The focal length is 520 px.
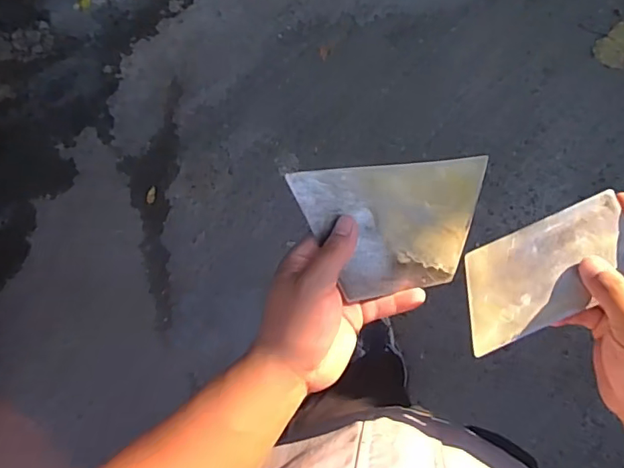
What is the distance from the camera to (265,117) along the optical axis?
59.60 inches

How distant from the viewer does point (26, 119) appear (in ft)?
5.759

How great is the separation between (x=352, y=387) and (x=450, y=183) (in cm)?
97.1

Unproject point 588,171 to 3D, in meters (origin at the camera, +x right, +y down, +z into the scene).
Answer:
(0.771, -0.172, 1.348)

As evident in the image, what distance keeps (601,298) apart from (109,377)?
57.14 inches

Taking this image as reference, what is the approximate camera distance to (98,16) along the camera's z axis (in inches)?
65.47

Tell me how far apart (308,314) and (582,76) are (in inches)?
53.42

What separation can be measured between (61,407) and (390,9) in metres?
1.459

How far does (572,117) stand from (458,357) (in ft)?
2.432

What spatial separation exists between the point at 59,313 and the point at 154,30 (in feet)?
2.854

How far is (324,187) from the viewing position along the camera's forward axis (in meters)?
0.403

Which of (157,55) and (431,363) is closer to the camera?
(431,363)

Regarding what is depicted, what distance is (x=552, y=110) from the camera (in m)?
1.382

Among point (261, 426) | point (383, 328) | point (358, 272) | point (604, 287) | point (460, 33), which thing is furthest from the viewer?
point (460, 33)

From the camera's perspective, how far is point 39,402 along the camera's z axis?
5.110 ft

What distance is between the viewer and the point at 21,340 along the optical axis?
161.7 centimetres

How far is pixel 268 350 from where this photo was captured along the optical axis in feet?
1.235

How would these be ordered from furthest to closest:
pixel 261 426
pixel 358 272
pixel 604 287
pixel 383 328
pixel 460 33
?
pixel 460 33
pixel 383 328
pixel 358 272
pixel 261 426
pixel 604 287

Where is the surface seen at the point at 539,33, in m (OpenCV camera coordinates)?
(0.656, -0.579, 1.404)

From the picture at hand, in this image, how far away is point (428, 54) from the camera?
58.25 inches

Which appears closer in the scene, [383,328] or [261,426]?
[261,426]

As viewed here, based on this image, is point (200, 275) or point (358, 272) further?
point (200, 275)

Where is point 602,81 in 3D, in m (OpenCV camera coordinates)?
(0.824, -0.433, 1.361)
